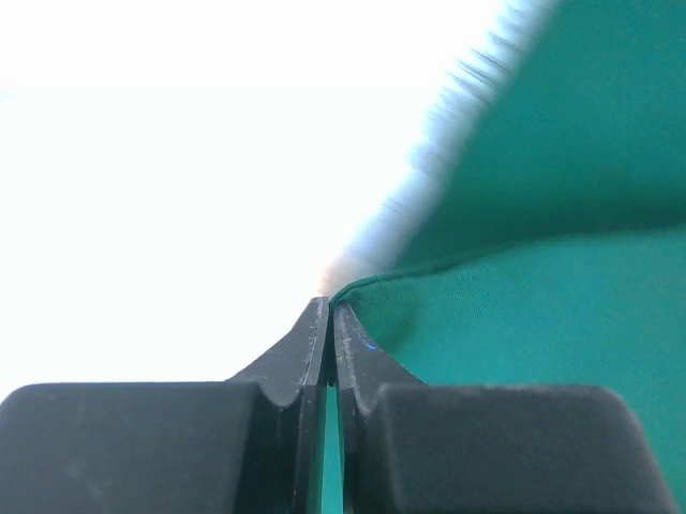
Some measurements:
What's the distance to the spot at pixel (596, 301) from the camera position?
(A) 3.2 inches
(B) 6.9 inches
(C) 1.5 inches
(B)
Quick check: how far is the spot at pixel (68, 341) from the green cloth at (536, 343)?
(A) 11.3 inches
(B) 3.3 inches
(C) 6.1 inches
(D) 20.8 inches
(A)
What's the distance to the green cloth at (536, 343) from the camera position?
(A) 12.7 inches
(B) 7.0 inches
(B)
What's the distance to the spot at pixel (371, 197) from the camera position?
(A) 1.9 inches
(B) 4.1 inches
(C) 8.7 inches
(D) 18.5 inches
(C)
The spot at pixel (175, 164) — depth?
(A) 1.2 inches
(B) 2.4 inches
(C) 9.4 inches
(D) 4.7 inches
(C)
How far apart are the spot at pixel (237, 133) and the spot at pixel (596, 301) in real space, point to point?
(A) 34.5 inches
(B) 7.5 inches
(C) 16.1 inches
(D) 74.0 inches
(B)
Can you tell how far the spot at pixel (237, 133) is from the camera?
(A) 8.9 inches
(B) 1.1 inches
(C) 2.2 inches
(D) 4.4 inches
(A)
